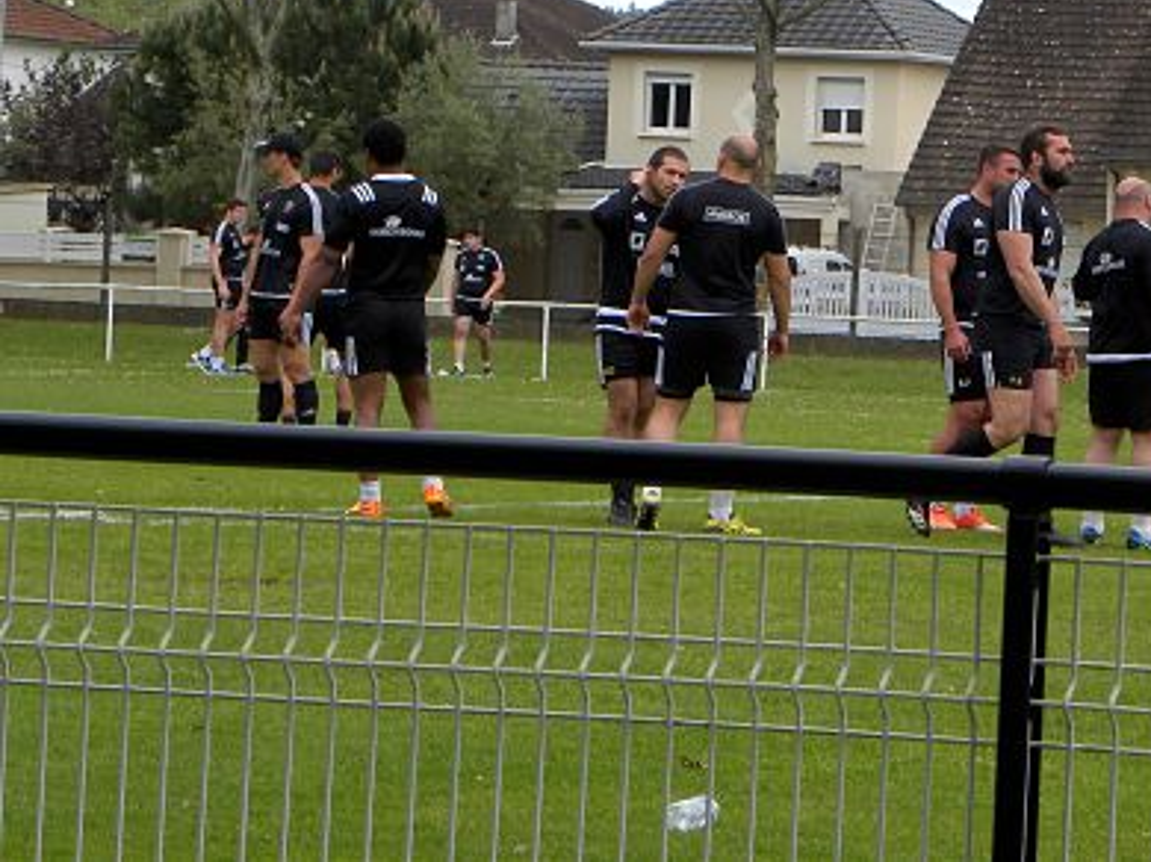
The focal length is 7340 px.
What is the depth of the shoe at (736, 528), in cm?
3450.0
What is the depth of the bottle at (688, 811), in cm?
1630.0
